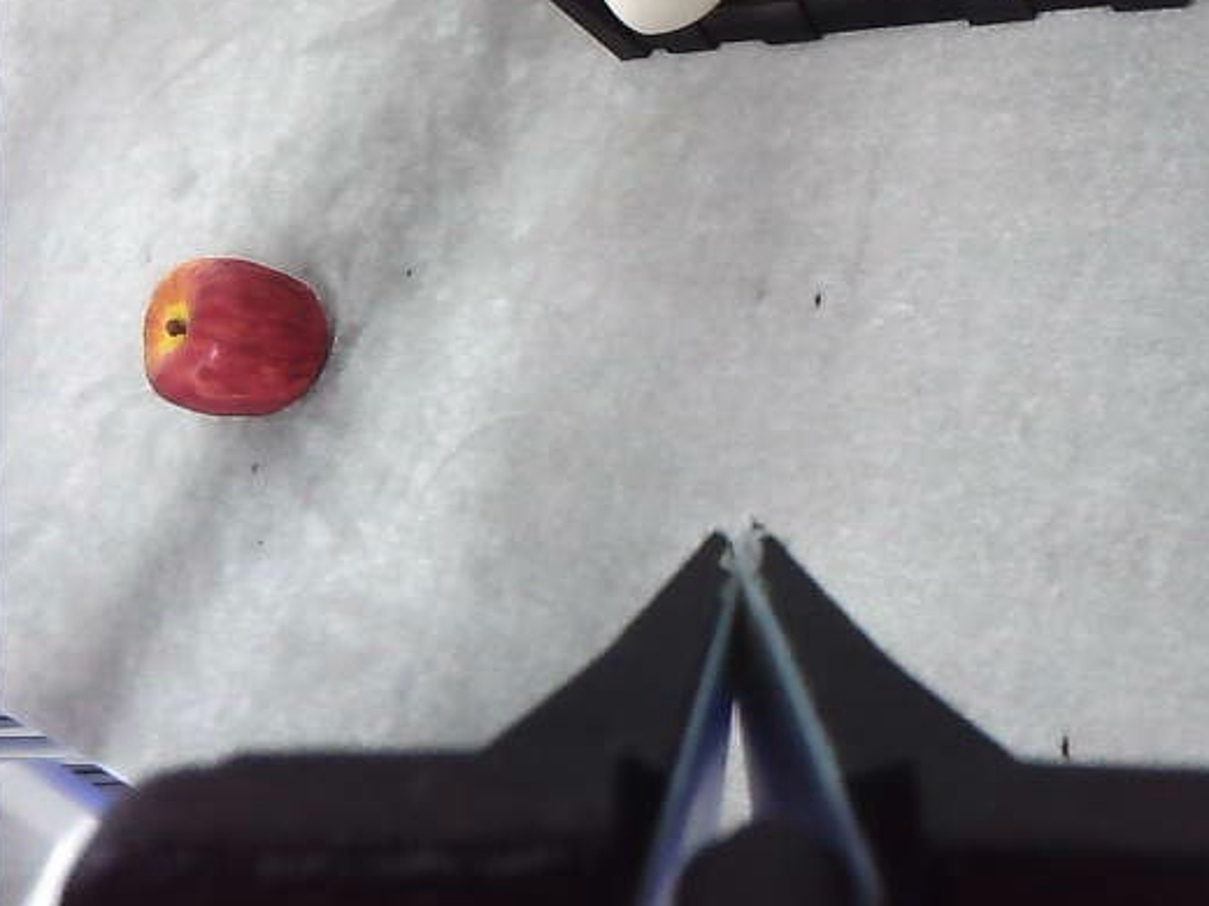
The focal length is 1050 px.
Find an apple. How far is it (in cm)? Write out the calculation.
Location: (235, 331)
Edge pixels: (237, 259), (237, 414)
Size in the image = 414 - 259 = 155 px
Real size ≈ 6.9 cm
Distance = focal length × real size / size in the image = 1050 × 6.9 / 155 = 46.7 cm
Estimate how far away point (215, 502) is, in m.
0.511
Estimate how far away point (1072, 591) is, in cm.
30.8
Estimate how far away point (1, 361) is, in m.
0.650
